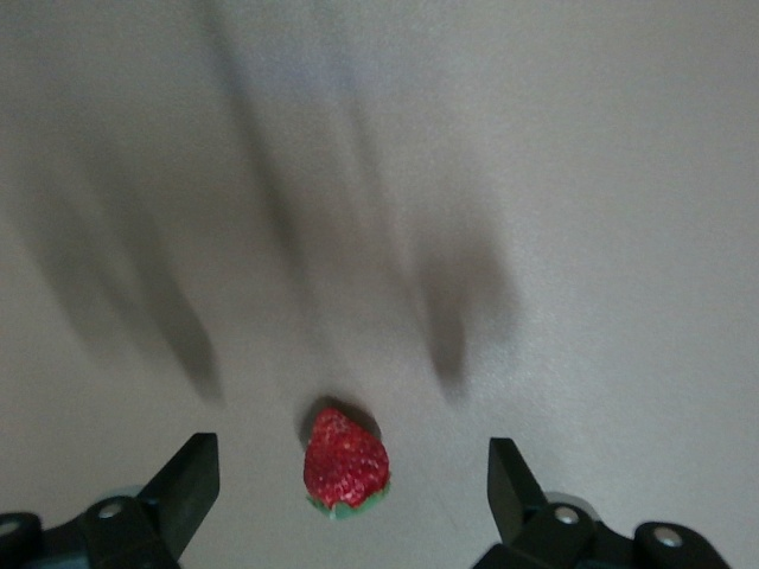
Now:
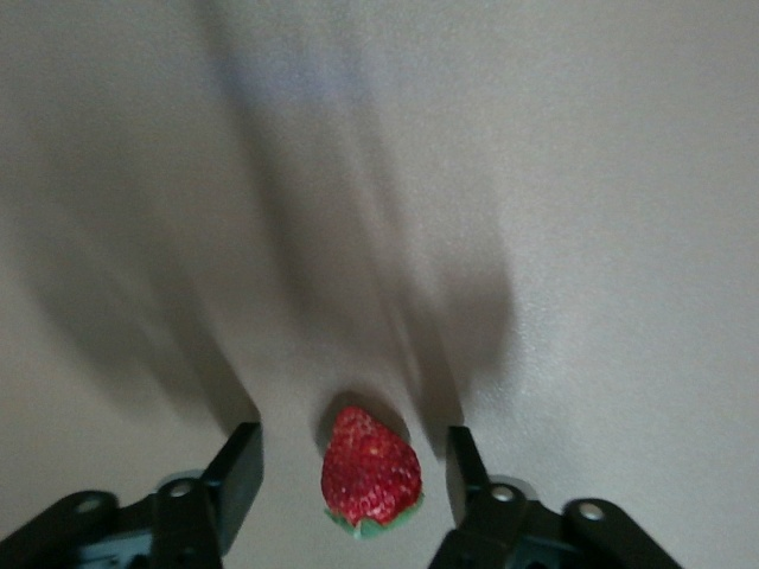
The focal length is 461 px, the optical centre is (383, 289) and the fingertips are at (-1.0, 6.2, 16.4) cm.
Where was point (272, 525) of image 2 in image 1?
[261, 512]
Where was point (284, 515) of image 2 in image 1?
[272, 502]
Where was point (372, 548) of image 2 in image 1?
[350, 531]
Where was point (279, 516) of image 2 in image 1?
[268, 503]
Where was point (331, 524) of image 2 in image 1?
[311, 508]
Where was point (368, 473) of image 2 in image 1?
[342, 464]
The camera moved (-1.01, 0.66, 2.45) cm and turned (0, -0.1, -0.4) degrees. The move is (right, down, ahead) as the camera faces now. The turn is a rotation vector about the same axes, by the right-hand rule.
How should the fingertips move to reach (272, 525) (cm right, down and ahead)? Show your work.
Match in image 1: (261, 512)
Lens distortion: small
Without the rotation = (261, 512) rotated by (0, 0.1, 0.4) degrees = (260, 511)
Parallax in y = 511 − 525 = -14 px
Pixels from centre = 511 − 289 = 222 px
Depth = (focal length × move down − pixels from centre × move ahead) ÷ parallax = (461 × 0.66 − 222 × 2.45) ÷ (-14) = (304.26 − 543.9) ÷ (-14) = -239.64 ÷ (-14) = 17.1 cm
Right of the camera = (x − centre x) × depth ÷ focal length = (272 − 383) × 17.1 ÷ 461 = -4.1 cm
Down from the camera = (y − centre y) × depth ÷ focal length = (525 − 289) × 17.1 ÷ 461 = 8.8 cm
From the fingertips = (right, down, depth) − fingertips = (-4.1, 8.8, 17.1) − (-1.0, 6.2, 16.4) = (-3.1, 2.6, 0.7) cm
Between the fingers? no
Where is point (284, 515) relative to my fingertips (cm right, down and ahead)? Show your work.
Match in image 1: (272, 502)
Lens distortion: small
Without the rotation = (272, 502) rotated by (0, 0.1, 0.4) degrees = (271, 501)
Parallax in y = 501 − 515 = -14 px
Pixels from centre = 501 − 289 = 212 px
Depth = (focal length × move down − pixels from centre × move ahead) ÷ parallax = (461 × 0.66 − 212 × 2.45) ÷ (-14) = (304.26 − 519.4) ÷ (-14) = -215.14 ÷ (-14) = 15.4 cm
Right of the camera = (x − centre x) × depth ÷ focal length = (284 − 383) × 15.4 ÷ 461 = -3.3 cm
Down from the camera = (y − centre y) × depth ÷ focal length = (515 − 289) × 15.4 ÷ 461 = 7.5 cm
From the fingertips = (right, down, depth) − fingertips = (-3.3, 7.5, 15.4) − (-1.0, 6.2, 16.4) = (-2.3, 1.3, -1.0) cm
Between the fingers? maybe
